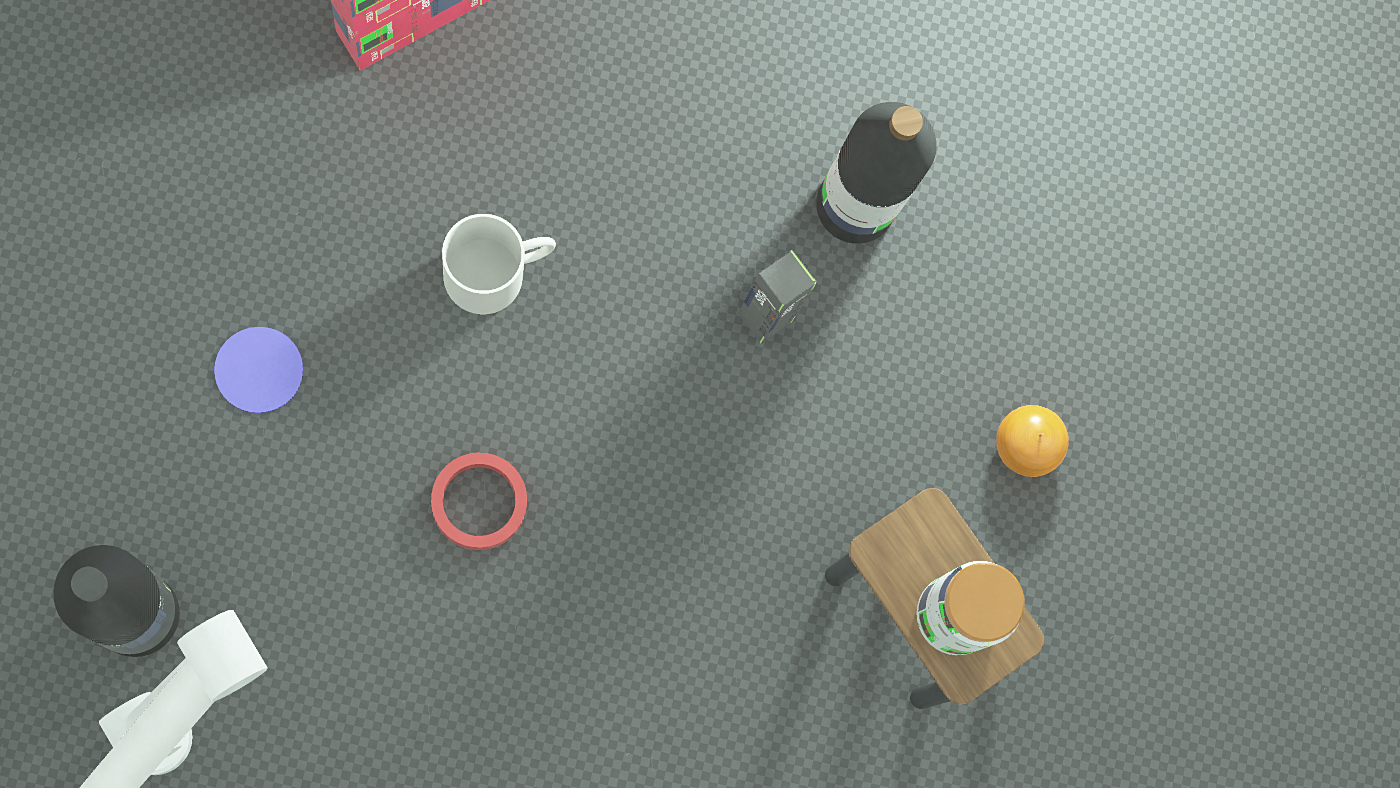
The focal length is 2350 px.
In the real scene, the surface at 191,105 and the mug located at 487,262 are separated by 0.36 metres, point to point.
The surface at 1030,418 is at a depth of 2.48 metres.
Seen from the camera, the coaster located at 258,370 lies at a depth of 2.47 metres.
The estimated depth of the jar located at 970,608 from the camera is 2.17 metres.
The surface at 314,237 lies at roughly 2.51 metres from the camera.
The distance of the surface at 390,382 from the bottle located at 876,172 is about 0.57 metres.
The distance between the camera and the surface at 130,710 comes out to 2.26 metres.
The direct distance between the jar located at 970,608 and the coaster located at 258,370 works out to 0.81 metres.
